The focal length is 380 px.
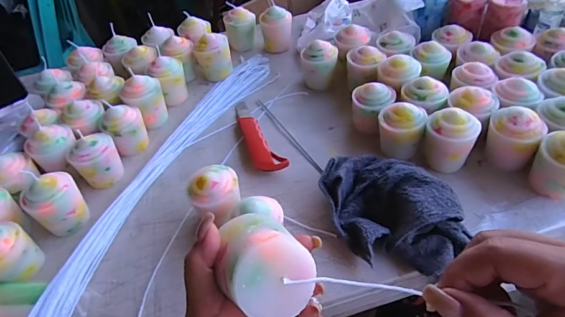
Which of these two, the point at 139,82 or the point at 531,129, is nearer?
the point at 531,129

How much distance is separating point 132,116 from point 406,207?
376mm

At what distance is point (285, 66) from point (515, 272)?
1.776 ft

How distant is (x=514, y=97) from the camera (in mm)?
461

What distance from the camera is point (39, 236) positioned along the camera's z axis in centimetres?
45.1

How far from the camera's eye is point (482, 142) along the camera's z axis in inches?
18.75

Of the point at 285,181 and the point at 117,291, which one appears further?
the point at 285,181

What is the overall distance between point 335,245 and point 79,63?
1.631 feet

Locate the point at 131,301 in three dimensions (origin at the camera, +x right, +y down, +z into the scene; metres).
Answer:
(-0.158, 0.150, 0.397)

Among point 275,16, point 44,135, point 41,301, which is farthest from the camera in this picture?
point 275,16

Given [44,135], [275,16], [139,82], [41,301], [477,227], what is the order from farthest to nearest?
[275,16]
[139,82]
[44,135]
[477,227]
[41,301]

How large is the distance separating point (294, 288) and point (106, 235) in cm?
30.1

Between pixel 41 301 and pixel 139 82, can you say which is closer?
pixel 41 301

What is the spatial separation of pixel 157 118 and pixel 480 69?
1.521ft

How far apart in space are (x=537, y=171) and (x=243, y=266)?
1.250 feet

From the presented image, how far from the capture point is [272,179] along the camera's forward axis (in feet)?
1.61

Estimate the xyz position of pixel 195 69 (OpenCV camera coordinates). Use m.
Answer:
(-0.153, -0.155, 0.661)

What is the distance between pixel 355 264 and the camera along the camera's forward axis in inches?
15.53

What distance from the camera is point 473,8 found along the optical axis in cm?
58.9

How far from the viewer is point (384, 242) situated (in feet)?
1.30

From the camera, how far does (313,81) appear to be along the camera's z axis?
1.990 ft

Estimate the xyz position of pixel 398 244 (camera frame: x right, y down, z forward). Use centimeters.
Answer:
(11.8, 8.8, 38.6)

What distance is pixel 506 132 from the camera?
1.401 ft
